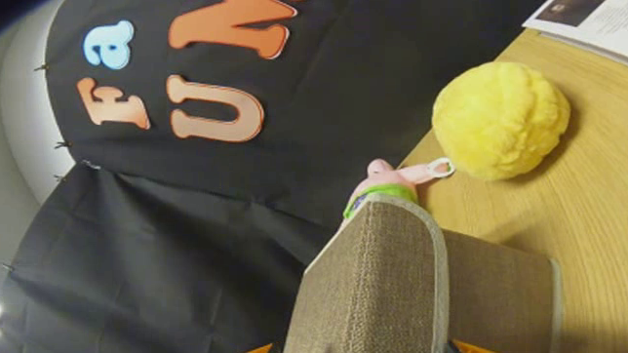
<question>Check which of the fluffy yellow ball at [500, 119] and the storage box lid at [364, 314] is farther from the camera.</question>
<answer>fluffy yellow ball</answer>
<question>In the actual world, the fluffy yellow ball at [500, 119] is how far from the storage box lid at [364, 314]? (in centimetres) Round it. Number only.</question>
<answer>23</answer>
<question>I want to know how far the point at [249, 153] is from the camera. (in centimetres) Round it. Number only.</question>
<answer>95</answer>
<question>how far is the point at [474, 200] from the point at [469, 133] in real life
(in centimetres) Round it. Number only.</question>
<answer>12</answer>
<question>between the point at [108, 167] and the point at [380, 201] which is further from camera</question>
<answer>point at [108, 167]</answer>
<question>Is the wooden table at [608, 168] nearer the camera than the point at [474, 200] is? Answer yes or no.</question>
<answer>yes</answer>
